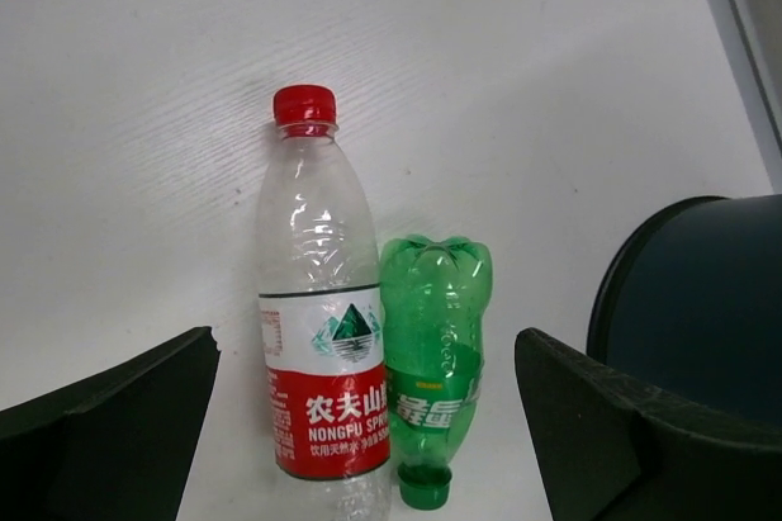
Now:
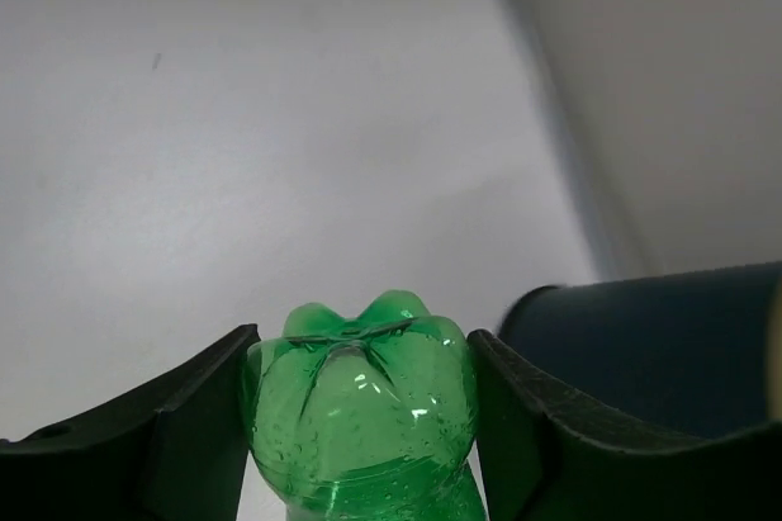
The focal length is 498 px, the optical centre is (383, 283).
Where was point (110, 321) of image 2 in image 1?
[45, 330]
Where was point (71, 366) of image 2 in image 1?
[5, 392]
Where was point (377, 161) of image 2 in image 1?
[405, 44]
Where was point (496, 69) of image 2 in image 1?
out of view
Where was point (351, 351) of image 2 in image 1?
moved
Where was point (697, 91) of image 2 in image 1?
out of view
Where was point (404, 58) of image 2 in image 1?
out of view
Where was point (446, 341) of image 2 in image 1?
moved
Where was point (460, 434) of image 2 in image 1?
moved
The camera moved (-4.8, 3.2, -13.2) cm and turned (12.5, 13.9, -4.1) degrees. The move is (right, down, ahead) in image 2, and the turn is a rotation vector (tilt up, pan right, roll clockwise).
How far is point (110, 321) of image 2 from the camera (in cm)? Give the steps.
In image 1: (45, 330)
Lens distortion: small
Without the rotation = (45, 330) rotated by (-12.5, -13.9, 4.1) degrees = (-204, 433)
Parallax in x = -204 − 110 = -314 px
Pixels from centre = -204 − 383 = -587 px
Depth = (focal length × move right − pixels from centre × move ahead) / parallax = (498 × (-4.8) − (-587) × (-13.2)) / (-314) = (-2390.4 − 7748.4) / (-314) = -10138.8 / (-314) = 32.3 cm
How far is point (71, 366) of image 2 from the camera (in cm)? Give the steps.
In image 1: (5, 392)
Lens distortion: small
Without the rotation = (5, 392) rotated by (-12.5, -13.9, 4.1) degrees = (-299, 521)
Parallax in x = -299 − 71 = -370 px
Pixels from centre = -299 − 383 = -682 px
Depth = (focal length × move right − pixels from centre × move ahead) / parallax = (498 × (-4.8) − (-682) × (-13.2)) / (-370) = (-2390.4 − 9002.4) / (-370) = -11392.8 / (-370) = 30.8 cm
